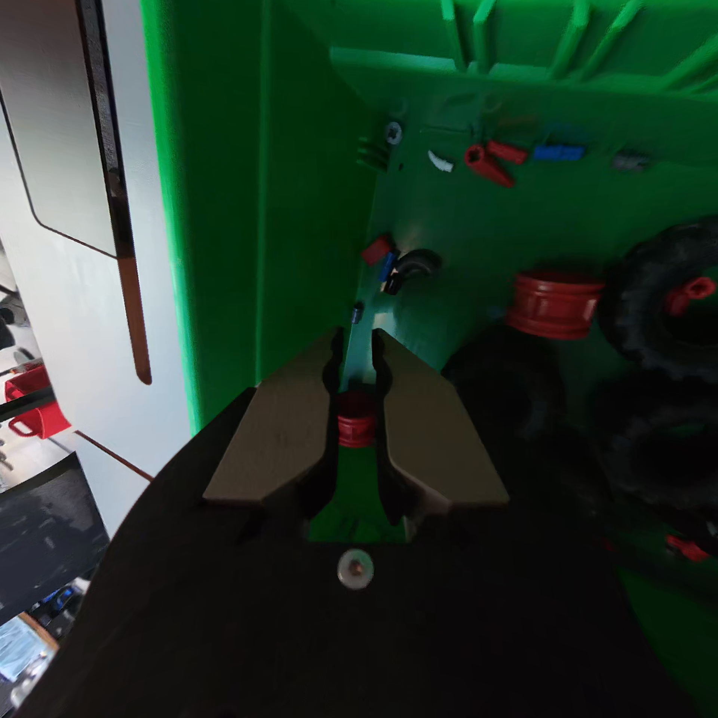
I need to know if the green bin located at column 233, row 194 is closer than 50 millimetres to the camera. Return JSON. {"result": false}
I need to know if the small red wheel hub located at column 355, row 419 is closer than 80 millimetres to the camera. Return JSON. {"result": false}
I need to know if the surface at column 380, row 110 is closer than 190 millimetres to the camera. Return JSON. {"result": true}
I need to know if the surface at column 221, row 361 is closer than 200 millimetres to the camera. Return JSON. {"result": true}
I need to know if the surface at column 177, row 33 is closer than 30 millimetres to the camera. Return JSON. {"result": false}
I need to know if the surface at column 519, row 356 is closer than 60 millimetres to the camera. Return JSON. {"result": false}
